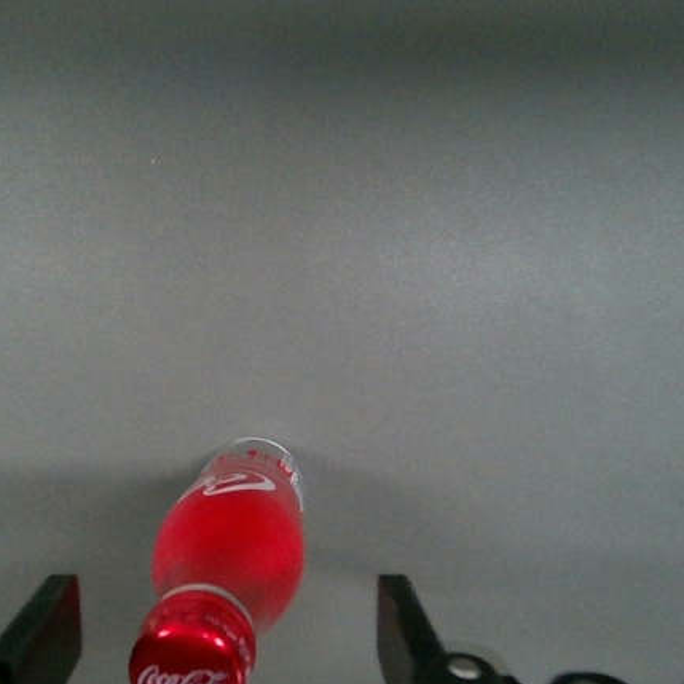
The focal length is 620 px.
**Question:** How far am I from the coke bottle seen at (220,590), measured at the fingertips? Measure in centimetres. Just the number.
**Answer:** 1.1

